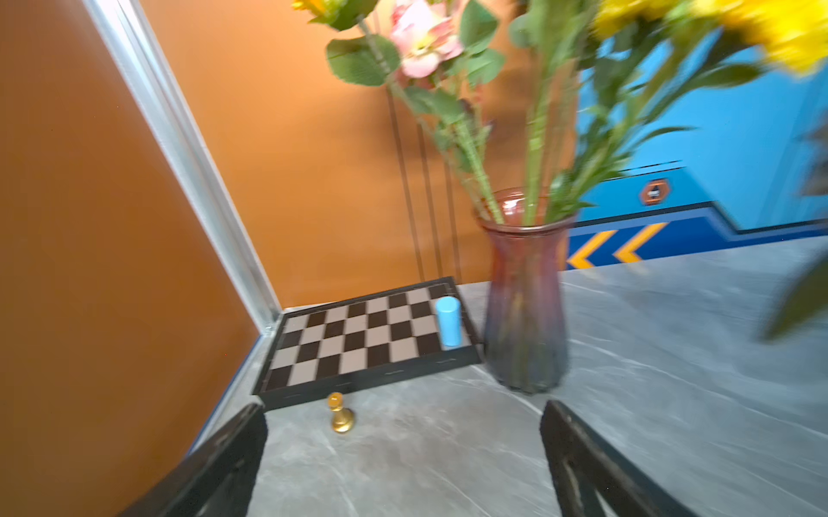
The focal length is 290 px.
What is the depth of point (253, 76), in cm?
43.0
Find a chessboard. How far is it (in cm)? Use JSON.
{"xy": [359, 341], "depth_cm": 43.5}
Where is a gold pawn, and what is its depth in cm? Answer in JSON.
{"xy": [341, 414], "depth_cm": 35.8}
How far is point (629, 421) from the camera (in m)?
0.309
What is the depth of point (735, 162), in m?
0.461
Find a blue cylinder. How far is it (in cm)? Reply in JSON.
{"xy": [447, 319], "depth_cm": 37.4}
